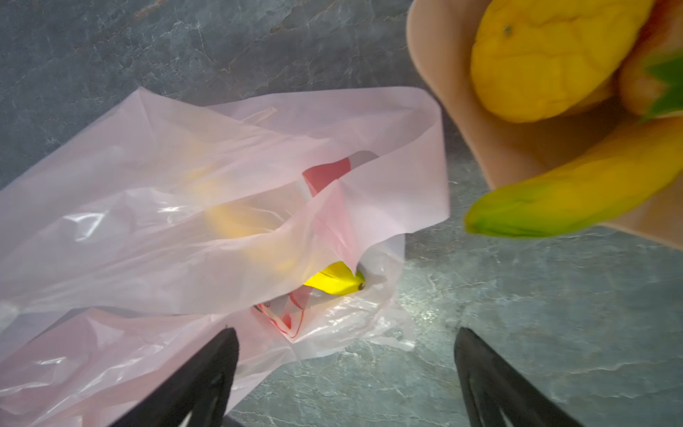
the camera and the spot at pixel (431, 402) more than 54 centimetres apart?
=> No.
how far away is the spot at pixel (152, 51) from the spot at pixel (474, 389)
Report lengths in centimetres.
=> Around 38.2 centimetres.
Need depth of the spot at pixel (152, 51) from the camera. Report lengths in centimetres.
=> Around 26.2 centimetres.
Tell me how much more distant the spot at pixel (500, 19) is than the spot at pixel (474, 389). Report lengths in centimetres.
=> Around 3.3 centimetres.
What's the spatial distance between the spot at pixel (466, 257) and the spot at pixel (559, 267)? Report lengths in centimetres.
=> Around 6.2 centimetres.
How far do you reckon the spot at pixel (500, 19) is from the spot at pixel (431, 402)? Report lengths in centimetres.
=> Around 27.3 centimetres.
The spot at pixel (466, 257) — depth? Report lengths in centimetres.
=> Around 19.4 centimetres.
